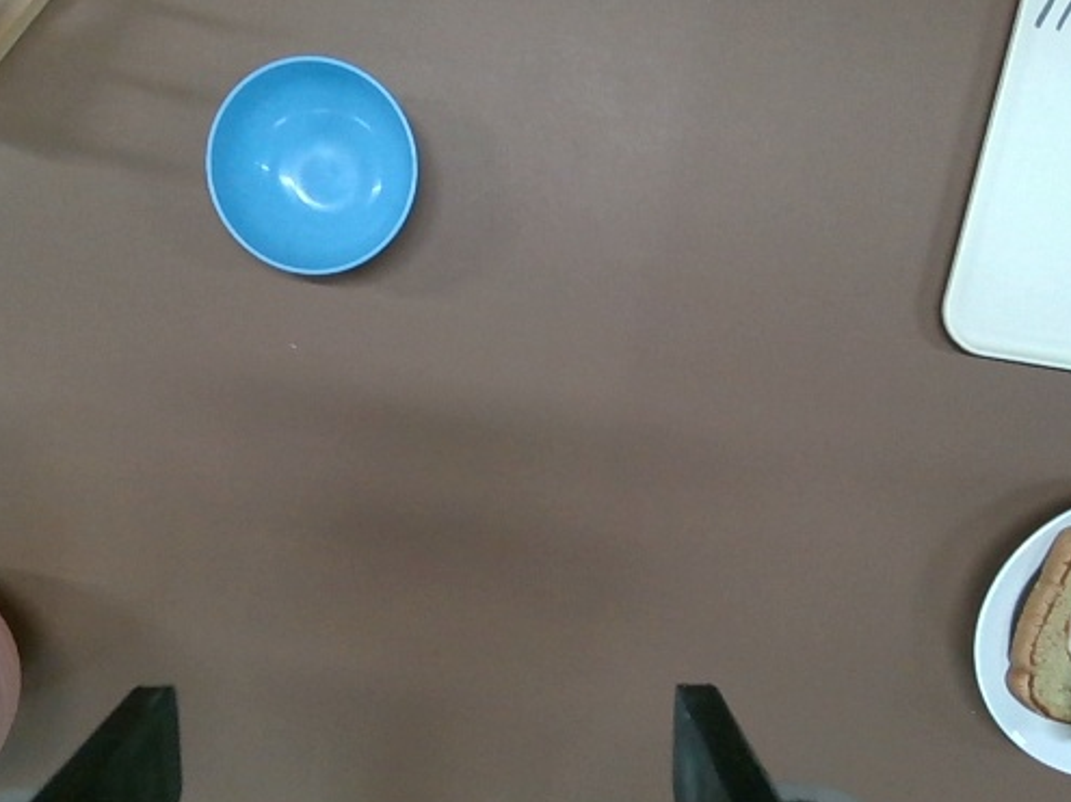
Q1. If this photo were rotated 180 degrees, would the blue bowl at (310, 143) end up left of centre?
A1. no

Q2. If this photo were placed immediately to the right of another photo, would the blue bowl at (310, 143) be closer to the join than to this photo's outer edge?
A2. yes

